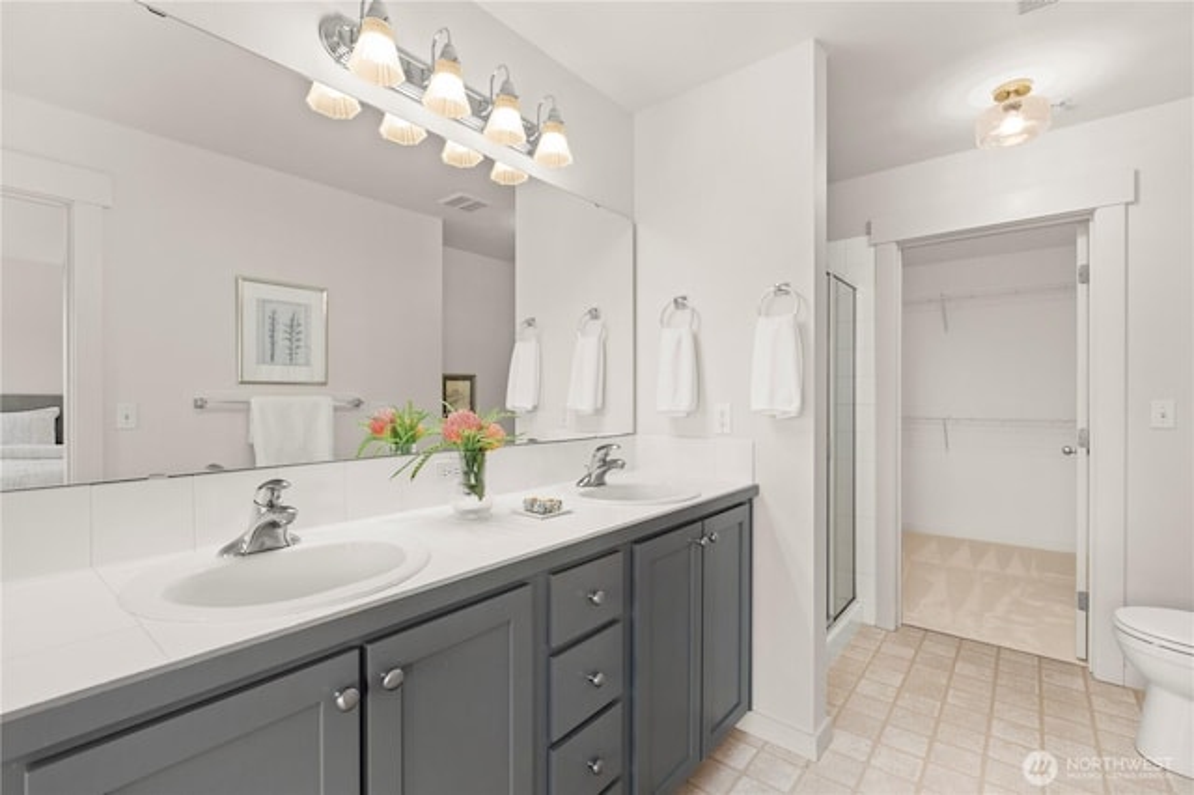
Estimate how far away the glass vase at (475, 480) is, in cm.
152.1
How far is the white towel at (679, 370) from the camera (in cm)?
220.9
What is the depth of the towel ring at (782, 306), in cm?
201.8
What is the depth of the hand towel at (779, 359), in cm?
195.4
